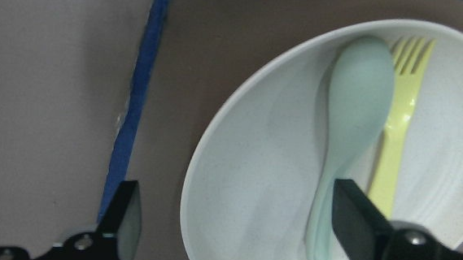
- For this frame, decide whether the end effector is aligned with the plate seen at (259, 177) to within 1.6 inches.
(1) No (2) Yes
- (2) Yes
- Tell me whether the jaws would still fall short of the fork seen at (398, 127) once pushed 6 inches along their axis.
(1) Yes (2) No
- (2) No
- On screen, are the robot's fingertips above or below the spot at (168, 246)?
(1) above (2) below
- (1) above
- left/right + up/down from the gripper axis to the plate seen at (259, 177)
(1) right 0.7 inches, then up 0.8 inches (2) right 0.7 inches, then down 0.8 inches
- (2) right 0.7 inches, then down 0.8 inches
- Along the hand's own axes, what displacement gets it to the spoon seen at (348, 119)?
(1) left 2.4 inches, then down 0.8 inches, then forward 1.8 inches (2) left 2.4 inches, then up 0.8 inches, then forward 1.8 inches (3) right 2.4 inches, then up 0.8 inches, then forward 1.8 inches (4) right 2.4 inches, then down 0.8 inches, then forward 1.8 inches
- (3) right 2.4 inches, then up 0.8 inches, then forward 1.8 inches
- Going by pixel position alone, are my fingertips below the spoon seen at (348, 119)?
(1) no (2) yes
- (2) yes
